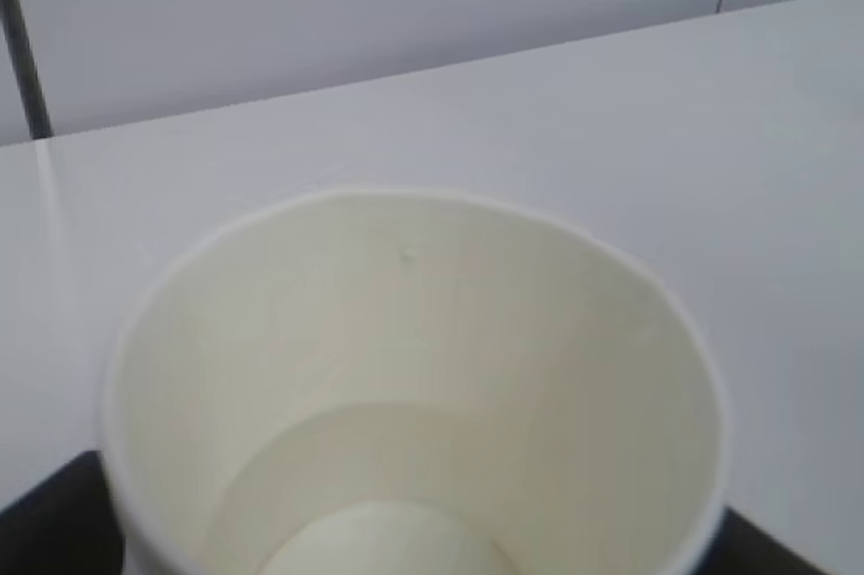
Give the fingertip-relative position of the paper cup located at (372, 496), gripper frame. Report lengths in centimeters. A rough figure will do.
0 cm left, 3 cm down, 4 cm forward

